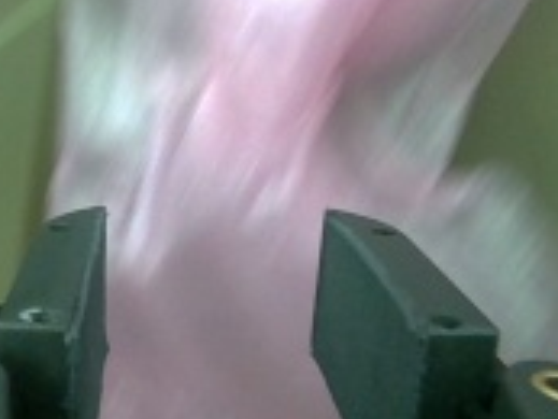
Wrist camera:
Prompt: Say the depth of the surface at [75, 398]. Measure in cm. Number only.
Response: 7.2

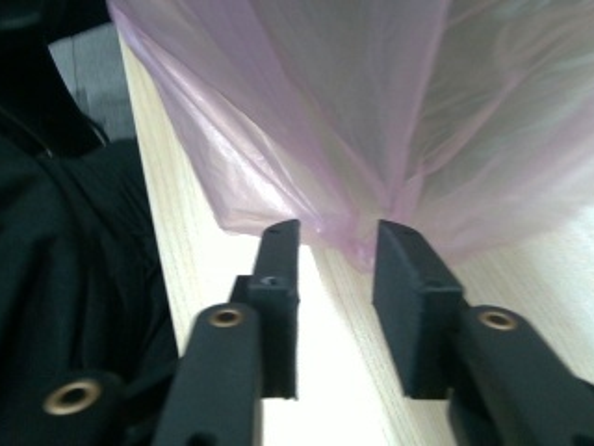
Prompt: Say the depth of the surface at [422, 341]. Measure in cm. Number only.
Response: 7.4

